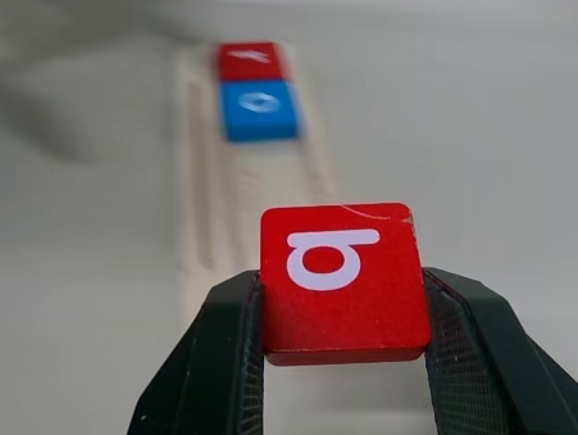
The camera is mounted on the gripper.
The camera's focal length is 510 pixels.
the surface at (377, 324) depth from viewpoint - 9 cm
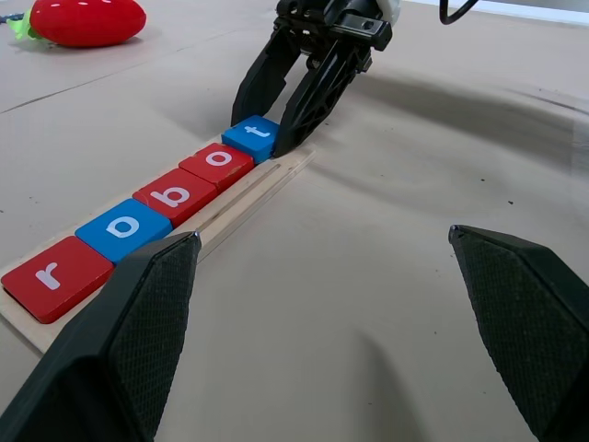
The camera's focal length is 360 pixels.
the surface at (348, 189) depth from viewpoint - 21 cm
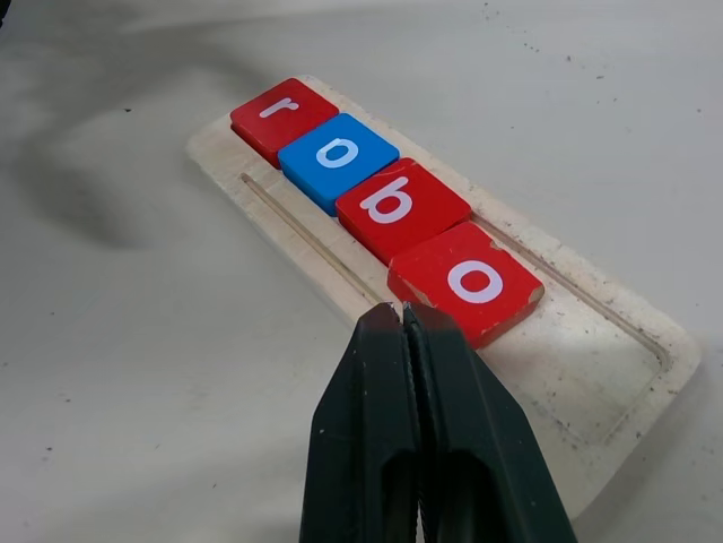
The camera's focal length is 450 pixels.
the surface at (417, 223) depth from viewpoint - 13 cm
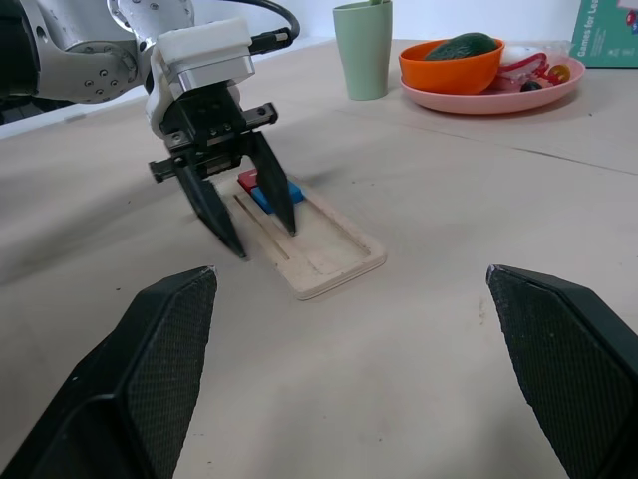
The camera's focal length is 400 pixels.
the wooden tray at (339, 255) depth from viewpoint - 23 cm
